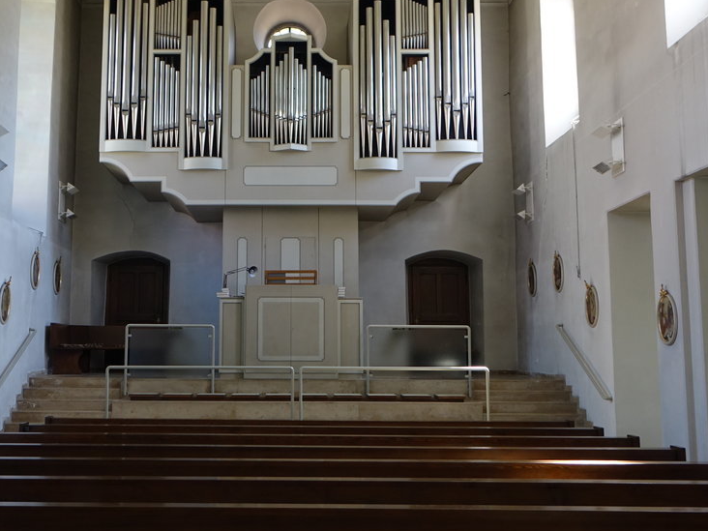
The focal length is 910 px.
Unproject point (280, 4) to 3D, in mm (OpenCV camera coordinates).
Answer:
(-1140, -4080, 13991)

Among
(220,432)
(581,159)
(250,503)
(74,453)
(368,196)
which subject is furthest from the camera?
(368,196)

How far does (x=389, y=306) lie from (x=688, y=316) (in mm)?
6859

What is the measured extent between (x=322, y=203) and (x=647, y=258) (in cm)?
471

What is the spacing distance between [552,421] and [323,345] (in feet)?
11.8

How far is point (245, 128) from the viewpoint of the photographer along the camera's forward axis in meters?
12.8

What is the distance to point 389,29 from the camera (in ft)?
42.4

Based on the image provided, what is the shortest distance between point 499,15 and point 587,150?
15.7 feet

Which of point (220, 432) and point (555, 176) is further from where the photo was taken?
point (555, 176)

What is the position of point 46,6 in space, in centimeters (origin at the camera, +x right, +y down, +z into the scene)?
(-428, -362, 1226)

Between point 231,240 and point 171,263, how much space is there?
5.27 ft

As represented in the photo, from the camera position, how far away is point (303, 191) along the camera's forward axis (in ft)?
42.1

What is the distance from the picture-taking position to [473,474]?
5207 millimetres

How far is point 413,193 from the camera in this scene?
12818mm

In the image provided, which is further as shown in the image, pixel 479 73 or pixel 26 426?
pixel 479 73

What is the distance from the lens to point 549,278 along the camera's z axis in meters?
12.3

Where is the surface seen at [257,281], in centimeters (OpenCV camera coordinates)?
(-140, 24, 1311)

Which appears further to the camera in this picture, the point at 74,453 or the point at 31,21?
the point at 31,21

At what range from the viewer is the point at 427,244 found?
14538mm

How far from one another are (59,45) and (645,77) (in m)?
8.05

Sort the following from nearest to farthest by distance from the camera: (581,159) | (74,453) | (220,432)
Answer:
(74,453)
(220,432)
(581,159)

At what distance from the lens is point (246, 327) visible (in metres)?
12.2

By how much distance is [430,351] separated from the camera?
1303 centimetres
